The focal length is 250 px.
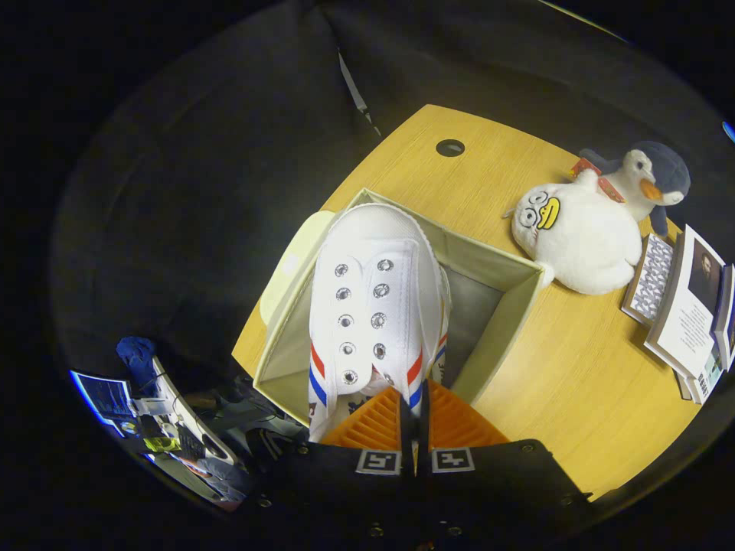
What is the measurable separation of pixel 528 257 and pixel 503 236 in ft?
0.153

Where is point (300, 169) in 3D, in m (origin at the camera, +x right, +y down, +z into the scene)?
(-0.254, -0.428, 0.802)

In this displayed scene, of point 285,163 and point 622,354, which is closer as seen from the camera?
point 622,354

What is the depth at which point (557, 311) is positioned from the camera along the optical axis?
9.39 inches

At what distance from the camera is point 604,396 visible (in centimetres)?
18.0

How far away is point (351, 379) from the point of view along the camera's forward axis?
12.2cm

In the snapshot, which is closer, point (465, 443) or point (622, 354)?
point (465, 443)

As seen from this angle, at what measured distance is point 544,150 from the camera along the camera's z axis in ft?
0.957

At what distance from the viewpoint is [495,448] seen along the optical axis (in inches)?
2.17

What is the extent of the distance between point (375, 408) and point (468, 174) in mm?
360

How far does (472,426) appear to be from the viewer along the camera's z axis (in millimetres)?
79

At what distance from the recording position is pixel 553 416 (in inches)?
8.02

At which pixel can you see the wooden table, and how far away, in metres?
(576, 382), 0.205 metres

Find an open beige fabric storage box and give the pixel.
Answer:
(511, 306)

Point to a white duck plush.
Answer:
[580,245]

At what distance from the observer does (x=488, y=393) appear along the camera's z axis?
24.5cm

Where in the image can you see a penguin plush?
(649,180)

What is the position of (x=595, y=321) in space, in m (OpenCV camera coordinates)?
(0.284, 0.065, 0.216)

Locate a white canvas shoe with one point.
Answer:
[370, 283]

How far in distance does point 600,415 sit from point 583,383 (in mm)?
79

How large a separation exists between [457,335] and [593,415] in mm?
253

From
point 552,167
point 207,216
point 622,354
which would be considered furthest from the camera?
point 207,216
